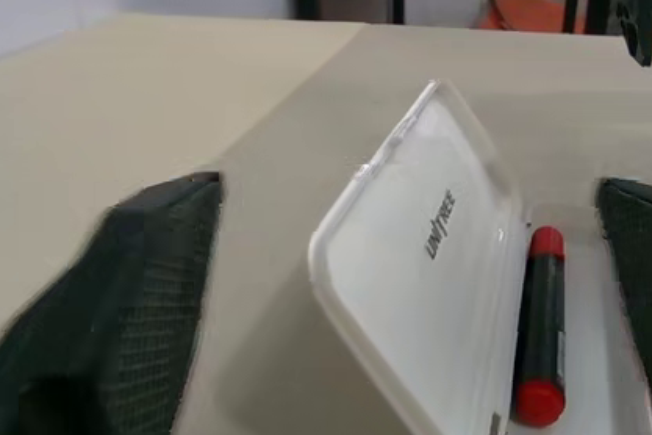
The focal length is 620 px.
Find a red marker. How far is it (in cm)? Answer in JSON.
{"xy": [541, 399], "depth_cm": 22.5}
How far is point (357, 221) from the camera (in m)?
0.205
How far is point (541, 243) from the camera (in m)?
0.318
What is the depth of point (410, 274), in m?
0.223
